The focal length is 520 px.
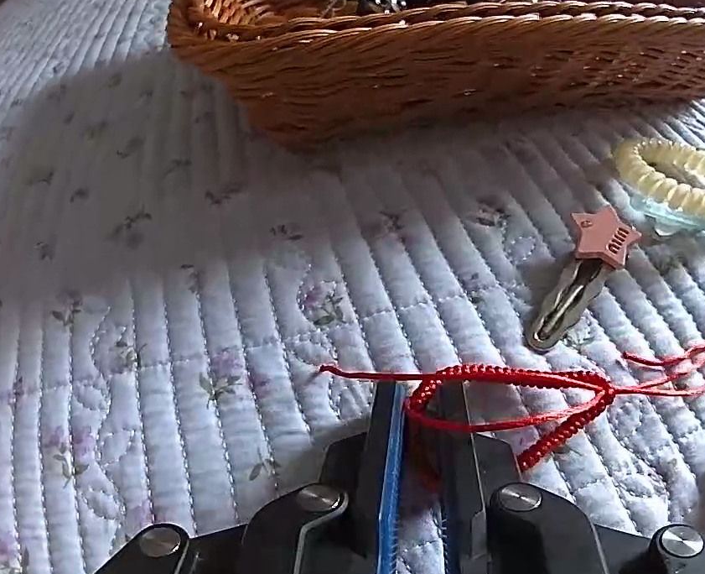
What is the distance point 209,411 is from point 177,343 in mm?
25

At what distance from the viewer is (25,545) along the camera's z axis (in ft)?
0.347

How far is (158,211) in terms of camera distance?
0.586 ft

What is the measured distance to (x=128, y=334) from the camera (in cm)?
14.6

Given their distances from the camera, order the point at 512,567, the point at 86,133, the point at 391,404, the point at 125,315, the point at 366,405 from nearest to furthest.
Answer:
1. the point at 512,567
2. the point at 391,404
3. the point at 366,405
4. the point at 125,315
5. the point at 86,133

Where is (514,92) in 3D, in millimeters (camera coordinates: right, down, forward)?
(62, -77, 187)

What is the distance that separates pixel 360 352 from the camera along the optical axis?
0.140 metres

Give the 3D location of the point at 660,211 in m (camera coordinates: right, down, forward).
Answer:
(0.107, -0.026, 0.157)

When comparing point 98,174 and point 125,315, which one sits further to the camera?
point 98,174

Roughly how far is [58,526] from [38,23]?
41.6cm

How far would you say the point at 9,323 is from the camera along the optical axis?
150mm

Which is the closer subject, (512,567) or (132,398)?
(512,567)

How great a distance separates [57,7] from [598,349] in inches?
19.41

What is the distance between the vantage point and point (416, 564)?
0.339 ft

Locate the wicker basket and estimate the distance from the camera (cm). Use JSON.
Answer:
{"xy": [478, 81], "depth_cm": 17.4}

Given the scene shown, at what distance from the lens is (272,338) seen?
0.144 m

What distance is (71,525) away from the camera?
4.35 inches

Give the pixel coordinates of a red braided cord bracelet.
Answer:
(520, 400)
